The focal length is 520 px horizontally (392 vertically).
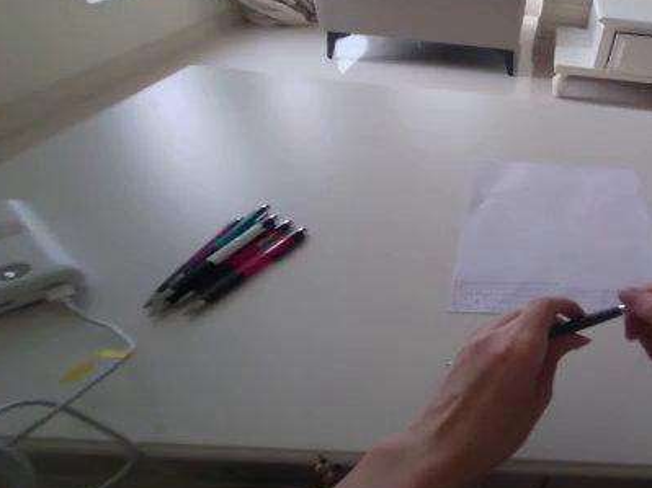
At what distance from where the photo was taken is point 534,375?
27.9 centimetres

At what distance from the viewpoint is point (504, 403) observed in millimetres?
273

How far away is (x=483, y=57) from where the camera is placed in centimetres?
185.8

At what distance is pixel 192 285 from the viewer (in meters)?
0.514
